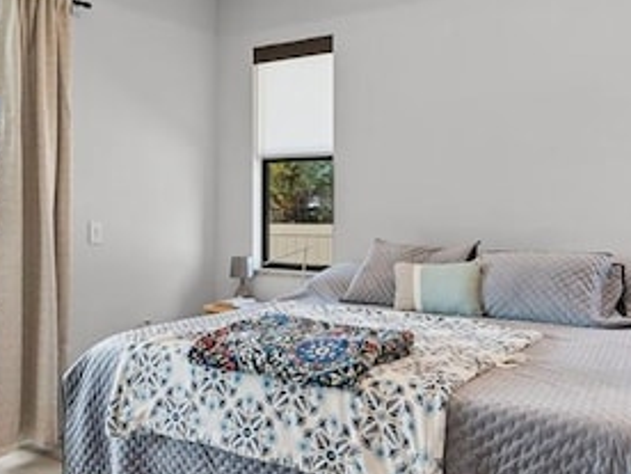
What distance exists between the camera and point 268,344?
7.12 feet

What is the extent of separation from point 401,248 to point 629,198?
1088 mm

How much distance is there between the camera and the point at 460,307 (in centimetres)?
313

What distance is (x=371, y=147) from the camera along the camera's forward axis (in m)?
4.04

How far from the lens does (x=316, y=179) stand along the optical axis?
4.36 metres

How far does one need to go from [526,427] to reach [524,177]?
2.09 m

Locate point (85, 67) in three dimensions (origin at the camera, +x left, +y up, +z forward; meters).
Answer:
(1.26, 0.93, 3.64)

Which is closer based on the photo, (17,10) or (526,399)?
(526,399)

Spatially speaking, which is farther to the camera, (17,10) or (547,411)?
(17,10)

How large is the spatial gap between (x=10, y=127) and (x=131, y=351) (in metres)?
1.45

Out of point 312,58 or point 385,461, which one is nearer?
point 385,461

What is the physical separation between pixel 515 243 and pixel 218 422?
206 centimetres

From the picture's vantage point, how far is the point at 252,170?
14.8 ft

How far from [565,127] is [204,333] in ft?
6.94

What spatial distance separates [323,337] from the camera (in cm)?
224

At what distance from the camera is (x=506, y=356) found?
2288mm

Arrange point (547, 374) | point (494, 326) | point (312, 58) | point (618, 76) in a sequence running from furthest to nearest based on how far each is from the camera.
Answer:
1. point (312, 58)
2. point (618, 76)
3. point (494, 326)
4. point (547, 374)

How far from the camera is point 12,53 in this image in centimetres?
313

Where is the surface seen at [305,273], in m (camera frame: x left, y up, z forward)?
(0.08, -0.22, 4.32)

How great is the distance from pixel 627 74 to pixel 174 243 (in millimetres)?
2680

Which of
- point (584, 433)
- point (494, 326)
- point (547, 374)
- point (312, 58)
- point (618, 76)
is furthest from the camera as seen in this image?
point (312, 58)

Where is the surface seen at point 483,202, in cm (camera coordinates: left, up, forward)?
(-87, 19, 372)

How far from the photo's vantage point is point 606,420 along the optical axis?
66.2 inches
